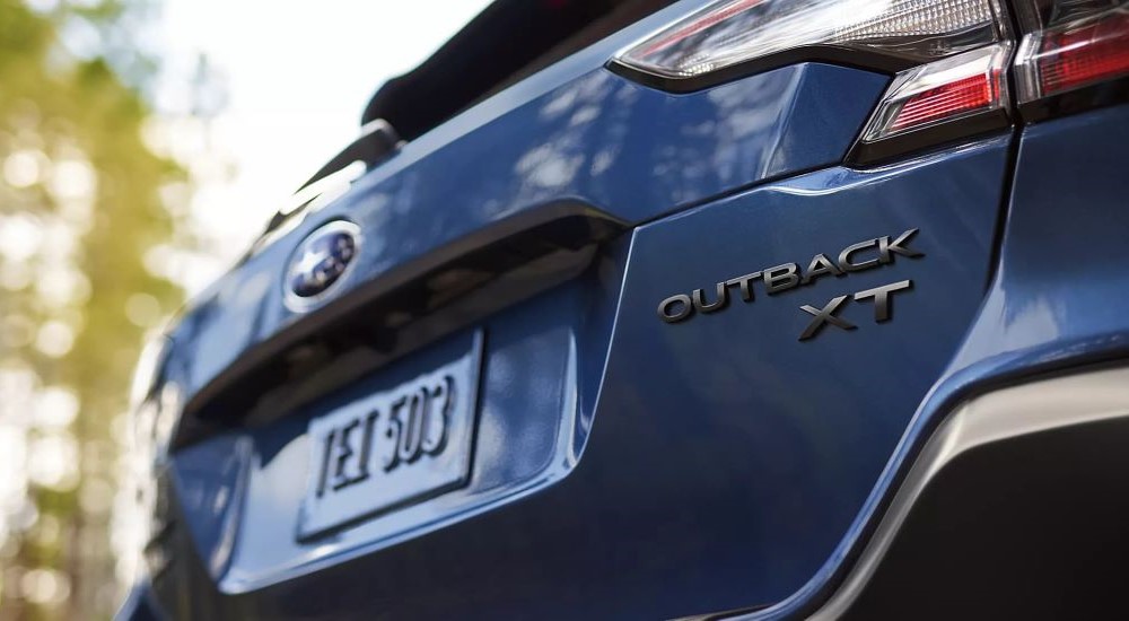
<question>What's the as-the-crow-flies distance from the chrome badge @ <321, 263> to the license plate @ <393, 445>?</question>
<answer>22.3 cm</answer>
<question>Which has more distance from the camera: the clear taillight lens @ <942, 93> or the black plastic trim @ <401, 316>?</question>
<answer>The black plastic trim</answer>
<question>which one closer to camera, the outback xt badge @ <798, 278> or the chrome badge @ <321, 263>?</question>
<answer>The outback xt badge</answer>
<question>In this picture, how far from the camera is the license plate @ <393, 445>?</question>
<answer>183.9 cm</answer>
